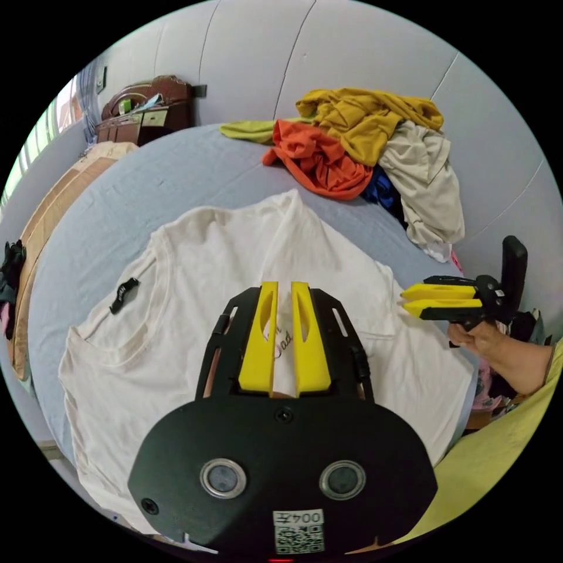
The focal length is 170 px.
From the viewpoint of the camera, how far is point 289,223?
1.075 feet

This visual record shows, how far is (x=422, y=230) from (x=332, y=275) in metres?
0.415

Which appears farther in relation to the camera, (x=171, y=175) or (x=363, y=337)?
(x=171, y=175)

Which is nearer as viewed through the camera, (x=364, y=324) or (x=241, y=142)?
(x=364, y=324)

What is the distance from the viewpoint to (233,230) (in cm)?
31.0

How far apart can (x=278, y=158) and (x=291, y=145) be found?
0.286 ft

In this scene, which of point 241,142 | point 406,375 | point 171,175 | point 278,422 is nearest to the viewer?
point 278,422

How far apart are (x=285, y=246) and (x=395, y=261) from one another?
12.93 inches

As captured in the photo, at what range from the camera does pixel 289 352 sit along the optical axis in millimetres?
250

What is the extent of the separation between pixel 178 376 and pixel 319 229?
0.381 m

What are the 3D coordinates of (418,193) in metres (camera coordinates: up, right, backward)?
(0.285, 0.405, -0.351)

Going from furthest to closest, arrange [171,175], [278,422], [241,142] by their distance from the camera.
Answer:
[241,142], [171,175], [278,422]

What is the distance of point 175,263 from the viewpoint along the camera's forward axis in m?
0.259

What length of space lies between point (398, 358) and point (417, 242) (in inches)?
16.50

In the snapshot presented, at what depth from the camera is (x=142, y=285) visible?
0.226 m

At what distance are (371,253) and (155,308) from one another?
0.486 m

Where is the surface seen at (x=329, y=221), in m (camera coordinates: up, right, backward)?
(0.172, 0.118, -0.399)

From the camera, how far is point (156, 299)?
0.228 metres

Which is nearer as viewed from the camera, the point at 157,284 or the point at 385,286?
the point at 157,284

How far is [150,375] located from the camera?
18.4cm

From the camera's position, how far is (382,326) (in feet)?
0.985

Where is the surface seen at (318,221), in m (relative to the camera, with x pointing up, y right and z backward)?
(0.150, 0.078, -0.352)

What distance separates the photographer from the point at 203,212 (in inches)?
10.93
